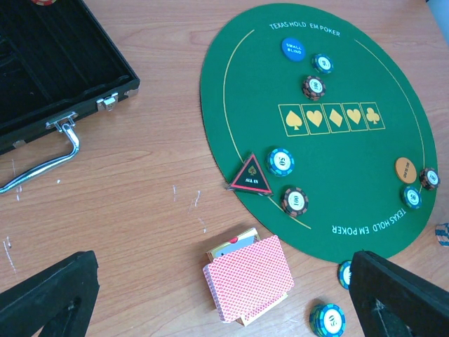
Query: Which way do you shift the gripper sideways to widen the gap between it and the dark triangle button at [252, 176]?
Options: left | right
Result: left
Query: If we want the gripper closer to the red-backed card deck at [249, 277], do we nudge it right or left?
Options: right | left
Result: right
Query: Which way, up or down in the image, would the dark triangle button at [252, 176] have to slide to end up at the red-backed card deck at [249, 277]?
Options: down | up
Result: down
